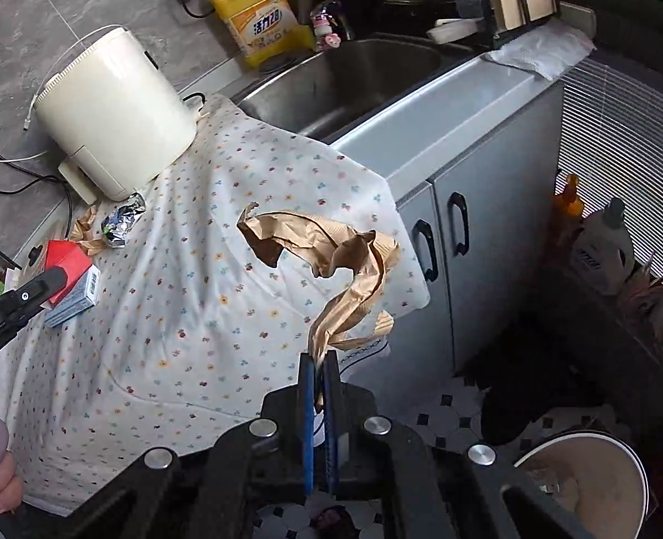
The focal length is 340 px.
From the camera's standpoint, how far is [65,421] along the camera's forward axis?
277 mm

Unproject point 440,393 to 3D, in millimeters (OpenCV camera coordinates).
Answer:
(364, 406, 1032)

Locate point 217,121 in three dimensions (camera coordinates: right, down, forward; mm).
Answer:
(-187, -248, 506)

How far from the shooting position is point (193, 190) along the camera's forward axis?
1.394 feet

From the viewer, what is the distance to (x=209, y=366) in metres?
0.314

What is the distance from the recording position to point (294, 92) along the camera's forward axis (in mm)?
617

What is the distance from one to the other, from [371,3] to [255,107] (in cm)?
31.5

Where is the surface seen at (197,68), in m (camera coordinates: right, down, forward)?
(-0.295, -0.458, 0.626)

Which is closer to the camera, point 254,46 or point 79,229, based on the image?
point 79,229

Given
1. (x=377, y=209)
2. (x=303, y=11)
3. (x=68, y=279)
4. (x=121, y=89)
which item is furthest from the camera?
(x=303, y=11)

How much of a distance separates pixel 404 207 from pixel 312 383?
29.9 cm

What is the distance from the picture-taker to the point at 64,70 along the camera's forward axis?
1.011 ft

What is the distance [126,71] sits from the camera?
1.220 ft

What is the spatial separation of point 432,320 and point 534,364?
624 mm

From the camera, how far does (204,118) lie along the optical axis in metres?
0.544

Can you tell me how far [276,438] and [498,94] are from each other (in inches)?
16.10

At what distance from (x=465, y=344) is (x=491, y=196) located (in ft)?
1.604

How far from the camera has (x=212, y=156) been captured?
1.387ft

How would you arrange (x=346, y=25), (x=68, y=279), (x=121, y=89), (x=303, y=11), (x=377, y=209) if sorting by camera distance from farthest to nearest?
1. (x=303, y=11)
2. (x=346, y=25)
3. (x=121, y=89)
4. (x=377, y=209)
5. (x=68, y=279)

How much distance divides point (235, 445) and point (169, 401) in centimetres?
30.2

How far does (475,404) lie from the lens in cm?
97.0

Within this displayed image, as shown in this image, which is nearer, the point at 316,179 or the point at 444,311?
the point at 316,179

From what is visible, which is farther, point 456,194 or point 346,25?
point 346,25
